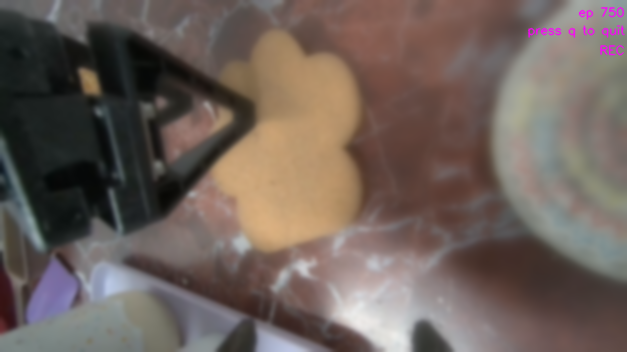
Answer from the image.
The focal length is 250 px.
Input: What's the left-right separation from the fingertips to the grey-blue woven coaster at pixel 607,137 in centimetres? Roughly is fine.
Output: 10 centimeters to the right
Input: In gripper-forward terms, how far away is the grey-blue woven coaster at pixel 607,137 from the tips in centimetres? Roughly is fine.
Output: 3 centimeters
